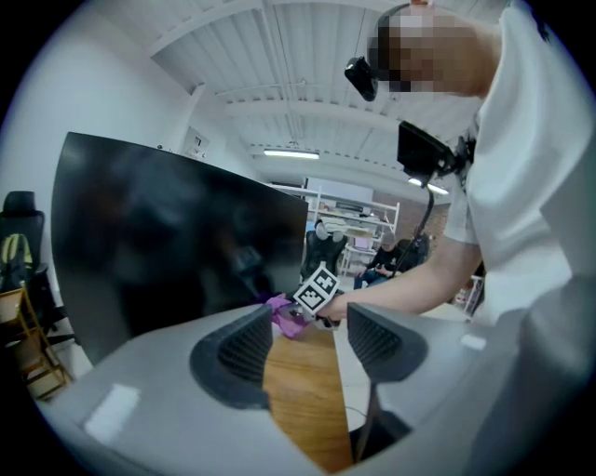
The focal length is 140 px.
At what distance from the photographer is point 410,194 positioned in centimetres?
314.8

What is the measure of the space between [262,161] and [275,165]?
39.5 centimetres

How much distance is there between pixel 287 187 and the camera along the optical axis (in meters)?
3.02

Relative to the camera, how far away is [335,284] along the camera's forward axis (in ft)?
1.06

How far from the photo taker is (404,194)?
10.488 ft

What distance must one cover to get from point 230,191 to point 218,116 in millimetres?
2510

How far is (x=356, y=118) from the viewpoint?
1462mm

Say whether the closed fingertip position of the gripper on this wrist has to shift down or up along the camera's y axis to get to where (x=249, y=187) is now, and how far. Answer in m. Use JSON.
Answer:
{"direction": "up", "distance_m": 0.153}

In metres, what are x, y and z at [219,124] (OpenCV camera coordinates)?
(-1.301, -1.774, 1.671)

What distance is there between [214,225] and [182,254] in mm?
70

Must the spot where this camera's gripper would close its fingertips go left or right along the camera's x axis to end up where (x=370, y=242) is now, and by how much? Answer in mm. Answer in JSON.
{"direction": "right", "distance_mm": 1306}

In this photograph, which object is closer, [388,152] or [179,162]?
[179,162]

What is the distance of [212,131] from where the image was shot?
5.279 ft

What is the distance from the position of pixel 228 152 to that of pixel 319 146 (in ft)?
6.19

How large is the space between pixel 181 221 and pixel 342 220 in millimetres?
1419

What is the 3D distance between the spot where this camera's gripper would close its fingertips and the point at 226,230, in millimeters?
207

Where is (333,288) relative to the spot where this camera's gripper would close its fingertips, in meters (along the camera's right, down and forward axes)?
(0.066, 0.068, 0.202)

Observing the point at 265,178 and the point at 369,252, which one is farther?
the point at 265,178

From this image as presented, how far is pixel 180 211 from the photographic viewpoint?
16.7cm

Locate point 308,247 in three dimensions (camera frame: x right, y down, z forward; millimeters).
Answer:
(74, 127, 1565)

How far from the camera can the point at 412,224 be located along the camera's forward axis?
3765 millimetres

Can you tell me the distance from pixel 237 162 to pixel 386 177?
359.2cm

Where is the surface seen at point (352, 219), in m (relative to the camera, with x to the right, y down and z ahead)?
(1.060, -0.351, 2.858)

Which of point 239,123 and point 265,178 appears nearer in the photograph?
point 239,123

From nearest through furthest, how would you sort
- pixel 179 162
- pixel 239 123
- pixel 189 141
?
1. pixel 179 162
2. pixel 189 141
3. pixel 239 123

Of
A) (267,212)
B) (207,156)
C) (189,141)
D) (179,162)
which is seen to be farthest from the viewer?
(207,156)

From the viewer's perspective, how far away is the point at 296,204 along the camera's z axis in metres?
0.42
